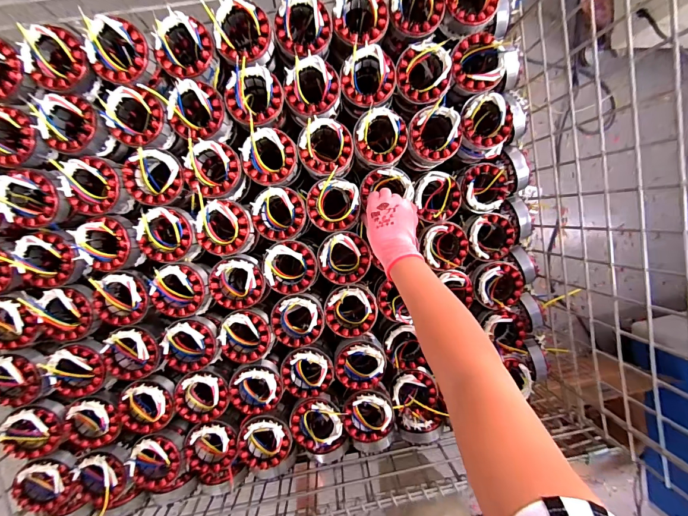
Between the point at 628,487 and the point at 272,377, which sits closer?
the point at 272,377

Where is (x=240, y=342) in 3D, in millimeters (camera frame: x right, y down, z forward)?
(-175, 144, 575)

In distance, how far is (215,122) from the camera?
1.689 ft

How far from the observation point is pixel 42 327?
1.729 feet

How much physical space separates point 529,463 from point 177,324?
0.489m

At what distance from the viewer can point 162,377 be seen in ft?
1.861

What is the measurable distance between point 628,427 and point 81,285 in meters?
0.860

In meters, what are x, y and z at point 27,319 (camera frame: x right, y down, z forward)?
(-0.482, 0.093, 0.514)

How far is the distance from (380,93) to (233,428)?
604 mm

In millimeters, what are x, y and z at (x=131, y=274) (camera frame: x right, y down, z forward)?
(-336, 26, 532)

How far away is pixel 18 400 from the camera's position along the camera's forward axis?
525 millimetres

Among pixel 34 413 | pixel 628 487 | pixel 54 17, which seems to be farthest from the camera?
pixel 628 487

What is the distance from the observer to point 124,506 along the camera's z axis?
58.4cm

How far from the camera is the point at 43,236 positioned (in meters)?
0.509

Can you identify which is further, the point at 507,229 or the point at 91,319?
the point at 507,229

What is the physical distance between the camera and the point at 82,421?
550 millimetres

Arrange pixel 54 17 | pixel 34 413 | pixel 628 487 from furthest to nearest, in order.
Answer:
1. pixel 628 487
2. pixel 34 413
3. pixel 54 17

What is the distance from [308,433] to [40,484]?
0.451m

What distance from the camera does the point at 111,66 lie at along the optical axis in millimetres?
488

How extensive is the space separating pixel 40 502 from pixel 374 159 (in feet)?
2.561

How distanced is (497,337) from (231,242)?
0.530m

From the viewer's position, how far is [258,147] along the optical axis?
0.557m

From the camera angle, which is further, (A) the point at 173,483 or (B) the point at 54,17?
(A) the point at 173,483
